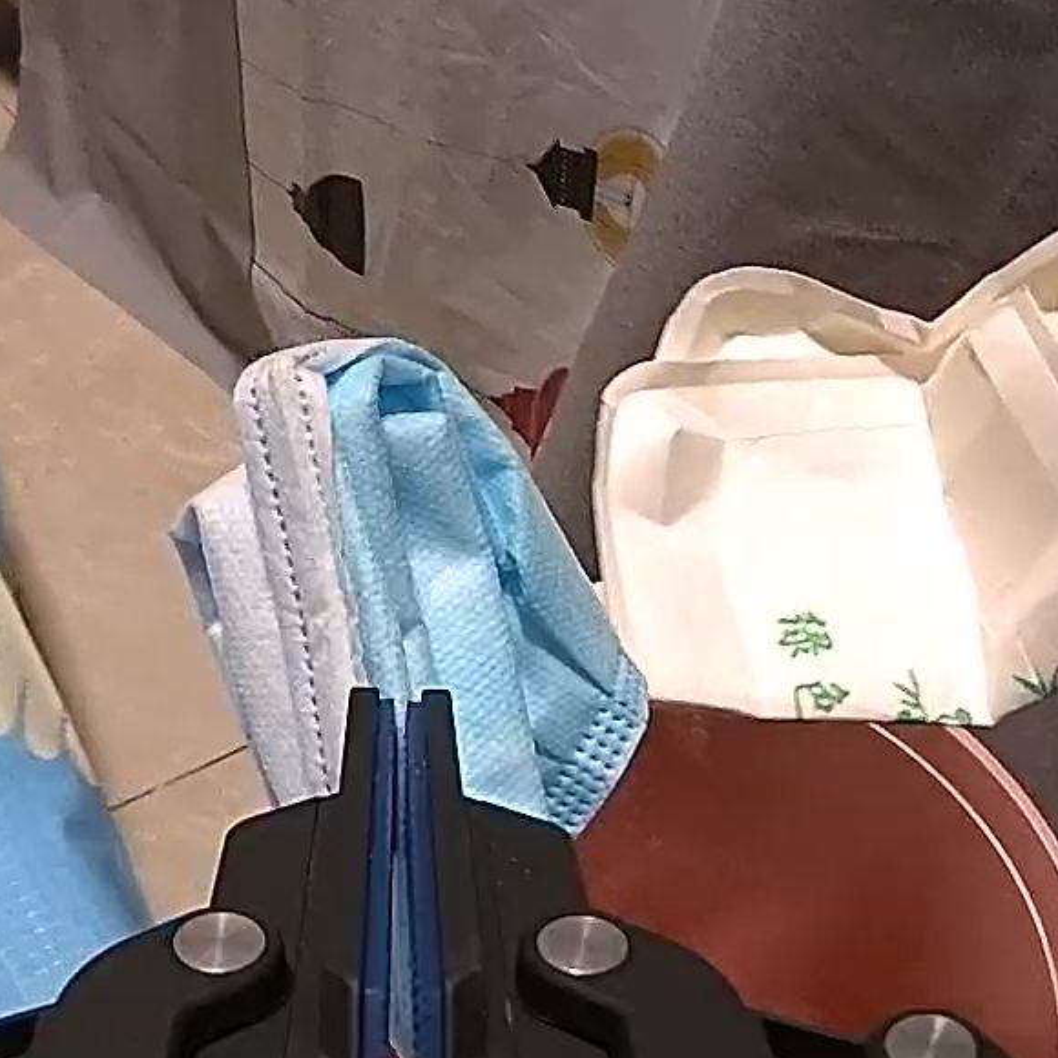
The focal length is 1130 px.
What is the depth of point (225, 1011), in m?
0.07
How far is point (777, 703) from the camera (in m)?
0.19
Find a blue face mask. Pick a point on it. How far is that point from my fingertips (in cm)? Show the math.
Where the fingertips would meet: pixel (401, 732), depth ≈ 13.1 cm
Blue face mask: pixel (376, 540), depth ≈ 14.0 cm
Forward = object depth - fingertip depth = 14.0 - 13.1 = 0.9 cm
Right of the fingertips ≈ -0.3 cm
Down from the fingertips ≈ -2.2 cm
Straight-line distance = sqrt(forward^2 + right^2 + down^2) = sqrt(0.9^2 + (-0.3)^2 + (-2.2)^2) = 2.4 cm
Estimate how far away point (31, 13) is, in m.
0.97
